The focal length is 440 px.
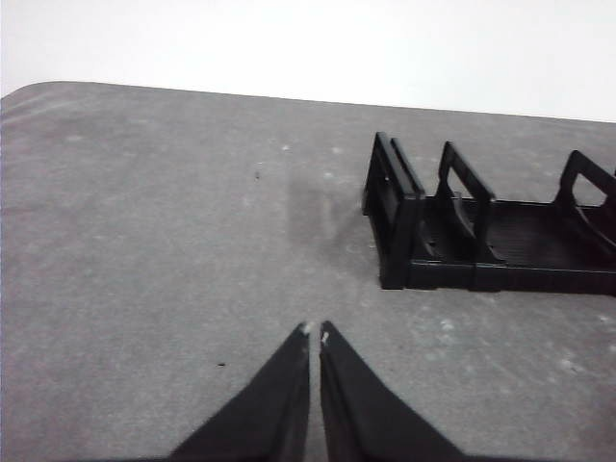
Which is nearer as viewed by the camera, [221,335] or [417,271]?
[221,335]

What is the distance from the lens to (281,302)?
0.994ft

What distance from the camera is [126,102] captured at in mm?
619

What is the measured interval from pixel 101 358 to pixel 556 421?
25.9 cm

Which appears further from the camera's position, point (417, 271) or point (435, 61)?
point (435, 61)

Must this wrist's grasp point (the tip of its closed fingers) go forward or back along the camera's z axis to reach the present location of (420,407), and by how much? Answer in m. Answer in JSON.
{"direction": "forward", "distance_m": 0.120}

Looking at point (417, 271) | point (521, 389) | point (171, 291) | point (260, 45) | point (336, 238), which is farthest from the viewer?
point (260, 45)

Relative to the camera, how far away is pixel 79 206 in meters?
0.38

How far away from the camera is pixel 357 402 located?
8.1cm

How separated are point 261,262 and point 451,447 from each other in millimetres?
277

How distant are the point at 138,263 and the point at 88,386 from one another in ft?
0.35

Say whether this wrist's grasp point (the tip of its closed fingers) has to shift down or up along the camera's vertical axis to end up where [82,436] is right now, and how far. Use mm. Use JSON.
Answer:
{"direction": "down", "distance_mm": 69}

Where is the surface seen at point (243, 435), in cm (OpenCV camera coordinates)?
(-1.2, 3.4, 7.2)

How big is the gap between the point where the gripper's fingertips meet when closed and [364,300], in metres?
0.19

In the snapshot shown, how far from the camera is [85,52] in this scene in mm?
656

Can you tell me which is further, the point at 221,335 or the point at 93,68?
the point at 93,68

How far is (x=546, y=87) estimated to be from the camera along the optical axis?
0.72 metres

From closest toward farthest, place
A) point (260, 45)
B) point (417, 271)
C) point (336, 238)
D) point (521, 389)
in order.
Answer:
point (521, 389)
point (417, 271)
point (336, 238)
point (260, 45)

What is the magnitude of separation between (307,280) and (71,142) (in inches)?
13.39

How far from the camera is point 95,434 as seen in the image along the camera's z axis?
0.699 ft

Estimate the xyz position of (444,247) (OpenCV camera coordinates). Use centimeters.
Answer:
(10.7, 1.4, 36.5)

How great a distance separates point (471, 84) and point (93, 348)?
2.189 feet

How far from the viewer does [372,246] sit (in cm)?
37.1

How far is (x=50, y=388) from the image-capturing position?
23.2cm

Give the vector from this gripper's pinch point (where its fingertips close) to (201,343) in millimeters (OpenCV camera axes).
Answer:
(-70, 38, 143)

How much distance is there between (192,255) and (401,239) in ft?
0.53

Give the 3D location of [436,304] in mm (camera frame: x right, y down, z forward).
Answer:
(88, 53, 316)
